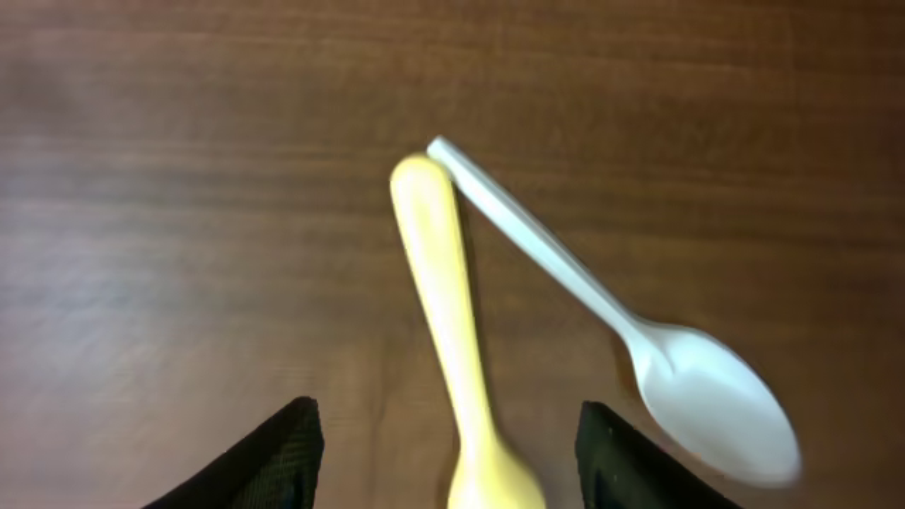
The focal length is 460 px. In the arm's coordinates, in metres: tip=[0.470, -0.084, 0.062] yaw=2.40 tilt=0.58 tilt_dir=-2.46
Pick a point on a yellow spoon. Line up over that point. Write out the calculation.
Yellow spoon: at (450, 311)
Going straight down, the gripper lands at: (430, 377)
Error right in the picture ≈ 0.007 m
Error up in the picture ≈ 0.024 m
Picture right, in the arm's axes = (cos(yaw), sin(yaw)) = (cos(2.40), sin(2.40)) = (-0.737, 0.675)
Picture up, in the arm's axes = (-sin(yaw), cos(yaw)) = (-0.675, -0.737)
Move = error right × picture right + error up × picture up = 0.007 × (-0.737, 0.675) + 0.024 × (-0.675, -0.737) = (-0.021, -0.013) m
Goal = tip + move = (0.470, -0.084) + (-0.021, -0.013) = (0.449, -0.097) m
Length of the move = √((-0.021)² + (-0.013)²) = 0.025 m
Lined up already (within 0.02 m)? 0.025 ≥ 0.02, so no
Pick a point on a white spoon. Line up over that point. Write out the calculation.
White spoon: at (679, 382)
Going straight down, the gripper lands at: (430, 377)
Error right in the picture ≈ 0.091 m
Error up in the picture ≈ -0.001 m
Picture right, in the arm's axes = (cos(yaw), sin(yaw)) = (cos(2.40), sin(2.40)) = (-0.737, 0.675)
Picture up, in the arm's axes = (-sin(yaw), cos(yaw)) = (-0.675, -0.737)
Move = error right × picture right + error up × picture up = 0.091 × (-0.737, 0.675) + (-0.001) × (-0.675, -0.737) = (-0.066, 0.062) m
Goal = tip + move = (0.470, -0.084) + (-0.066, 0.062) = (0.404, -0.022) m
Length of the move = √((-0.066)² + 0.062²) = 0.091 m
Lined up already (within 0.02 m)? 0.091 ≥ 0.02, so no
